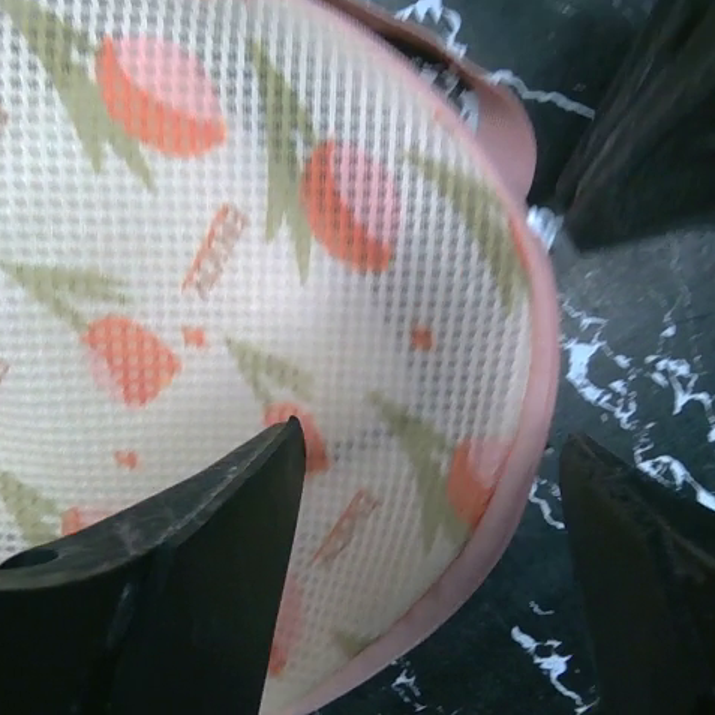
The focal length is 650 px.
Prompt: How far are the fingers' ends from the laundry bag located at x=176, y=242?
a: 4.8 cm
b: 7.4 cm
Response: b

